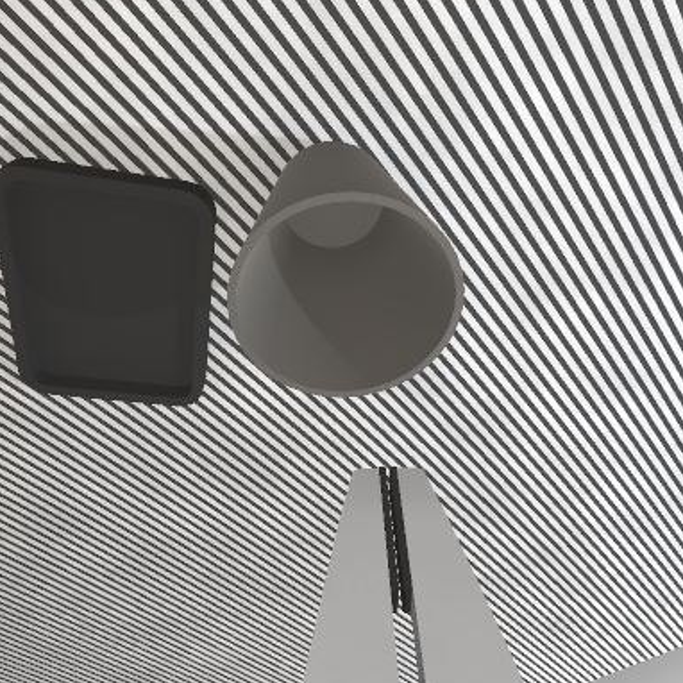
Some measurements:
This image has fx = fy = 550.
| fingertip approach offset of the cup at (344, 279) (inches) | 5.8 |
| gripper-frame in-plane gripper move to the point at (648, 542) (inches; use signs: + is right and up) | [+9.8, -11.7] |
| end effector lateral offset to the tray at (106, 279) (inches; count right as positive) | -5.3 |
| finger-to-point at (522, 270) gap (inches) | 8.4 |
